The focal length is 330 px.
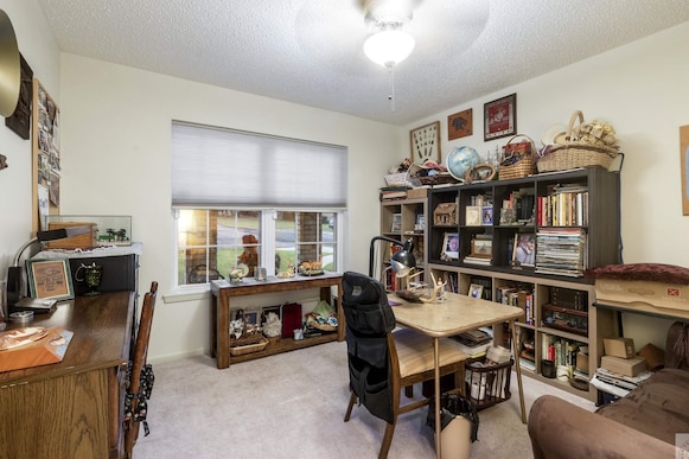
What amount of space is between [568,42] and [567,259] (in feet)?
5.18

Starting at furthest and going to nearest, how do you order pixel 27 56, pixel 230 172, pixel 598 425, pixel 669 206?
1. pixel 230 172
2. pixel 669 206
3. pixel 27 56
4. pixel 598 425

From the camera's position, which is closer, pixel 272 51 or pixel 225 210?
pixel 272 51

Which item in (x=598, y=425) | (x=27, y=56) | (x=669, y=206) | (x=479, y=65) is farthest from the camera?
(x=479, y=65)

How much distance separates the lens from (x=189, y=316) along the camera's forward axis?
9.87ft

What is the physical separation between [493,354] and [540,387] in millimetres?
695

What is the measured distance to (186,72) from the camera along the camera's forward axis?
279 cm

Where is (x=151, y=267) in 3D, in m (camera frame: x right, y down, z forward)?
(-1.68, 0.33, 2.83)

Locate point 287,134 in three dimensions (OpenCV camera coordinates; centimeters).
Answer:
(-61, -102, 347)

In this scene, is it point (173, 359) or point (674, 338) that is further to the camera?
point (173, 359)

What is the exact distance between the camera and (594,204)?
7.52ft

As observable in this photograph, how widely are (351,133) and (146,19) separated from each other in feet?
7.62

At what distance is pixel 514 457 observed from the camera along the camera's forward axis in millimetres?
1751

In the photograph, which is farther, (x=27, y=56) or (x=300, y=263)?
(x=300, y=263)

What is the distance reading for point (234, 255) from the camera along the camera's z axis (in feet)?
10.9

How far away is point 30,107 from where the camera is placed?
1.78m

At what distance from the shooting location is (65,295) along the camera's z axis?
5.70 feet

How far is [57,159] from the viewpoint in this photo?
2360mm

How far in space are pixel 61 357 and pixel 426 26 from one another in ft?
8.06

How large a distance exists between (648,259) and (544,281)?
68 cm

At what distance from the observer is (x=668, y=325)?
89.4 inches

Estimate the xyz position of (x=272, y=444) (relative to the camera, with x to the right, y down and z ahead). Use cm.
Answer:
(-41, 120, 185)

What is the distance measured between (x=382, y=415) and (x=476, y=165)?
241 centimetres
